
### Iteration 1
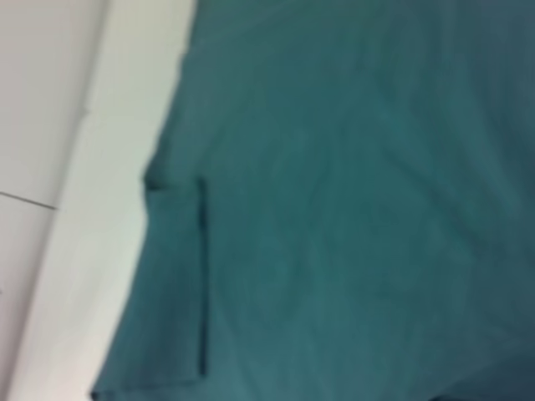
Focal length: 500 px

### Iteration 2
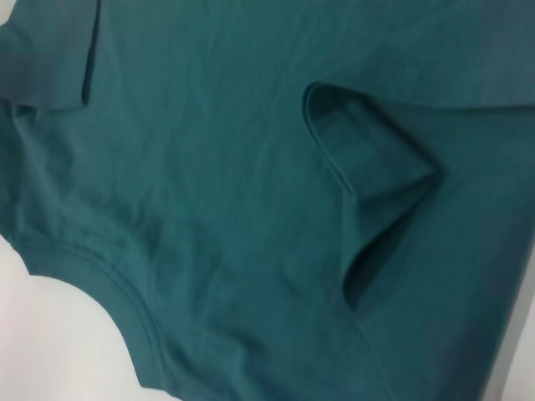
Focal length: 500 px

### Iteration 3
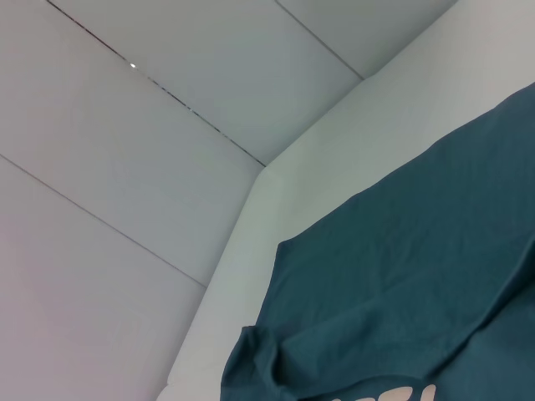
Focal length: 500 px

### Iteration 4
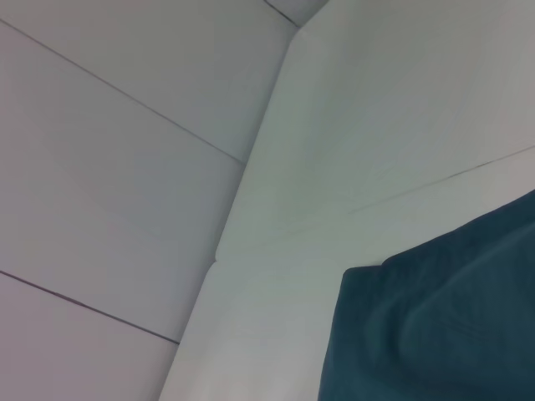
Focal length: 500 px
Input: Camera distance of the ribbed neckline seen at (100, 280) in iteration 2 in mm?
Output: That's 354 millimeters.
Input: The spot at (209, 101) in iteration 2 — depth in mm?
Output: Close to 311 millimeters.
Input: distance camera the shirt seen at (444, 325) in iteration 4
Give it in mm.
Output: Depth: 401 millimeters.
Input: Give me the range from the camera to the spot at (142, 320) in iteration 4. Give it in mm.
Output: It's roughly 874 millimeters from the lens.
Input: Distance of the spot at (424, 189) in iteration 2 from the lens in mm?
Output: It's about 217 millimeters away.
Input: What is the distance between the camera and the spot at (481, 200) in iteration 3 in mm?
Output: That's 468 millimeters.
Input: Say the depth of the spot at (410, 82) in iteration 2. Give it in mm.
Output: 229 millimeters from the camera.
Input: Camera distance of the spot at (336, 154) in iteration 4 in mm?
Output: Its depth is about 703 millimeters.
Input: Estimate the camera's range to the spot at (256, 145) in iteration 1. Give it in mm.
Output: Roughly 450 millimeters from the viewpoint.
